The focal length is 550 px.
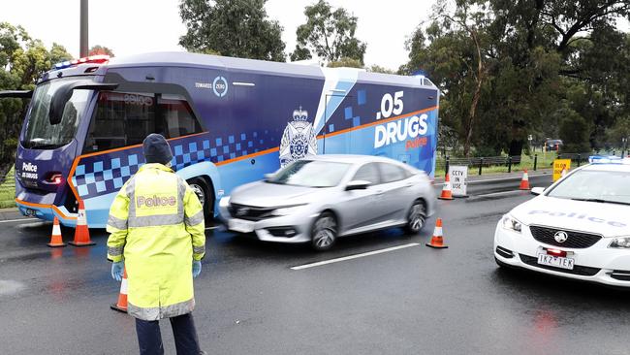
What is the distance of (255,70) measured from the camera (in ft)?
38.1

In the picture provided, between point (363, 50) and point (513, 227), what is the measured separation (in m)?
48.5

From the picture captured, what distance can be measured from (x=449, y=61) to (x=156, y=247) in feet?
98.1

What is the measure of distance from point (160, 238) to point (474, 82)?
31.0 m

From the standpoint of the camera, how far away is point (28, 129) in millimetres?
9898

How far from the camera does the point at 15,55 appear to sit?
1711cm

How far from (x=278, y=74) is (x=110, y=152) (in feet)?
13.5

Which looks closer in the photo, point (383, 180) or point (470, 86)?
point (383, 180)

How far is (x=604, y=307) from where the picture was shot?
20.8ft

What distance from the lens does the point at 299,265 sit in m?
7.88

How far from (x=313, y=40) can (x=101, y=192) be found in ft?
151

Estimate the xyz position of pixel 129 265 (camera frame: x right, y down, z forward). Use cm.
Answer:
(-124, 58, 368)

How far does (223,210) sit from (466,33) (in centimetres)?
2670

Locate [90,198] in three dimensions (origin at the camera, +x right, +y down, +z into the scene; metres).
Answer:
(-3.80, 0.35, 9.34)

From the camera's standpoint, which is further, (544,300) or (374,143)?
(374,143)

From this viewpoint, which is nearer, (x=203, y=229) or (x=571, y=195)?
(x=203, y=229)

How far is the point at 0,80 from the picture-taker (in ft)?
54.3

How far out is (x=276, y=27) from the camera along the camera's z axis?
47.5m

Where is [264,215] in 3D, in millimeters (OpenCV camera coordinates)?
(-778, 585, 8445)

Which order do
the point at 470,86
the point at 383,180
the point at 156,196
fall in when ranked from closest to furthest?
1. the point at 156,196
2. the point at 383,180
3. the point at 470,86

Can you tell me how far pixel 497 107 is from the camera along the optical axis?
32531 millimetres

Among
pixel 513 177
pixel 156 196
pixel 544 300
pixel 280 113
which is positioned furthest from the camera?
pixel 513 177

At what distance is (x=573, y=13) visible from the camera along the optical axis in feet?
108
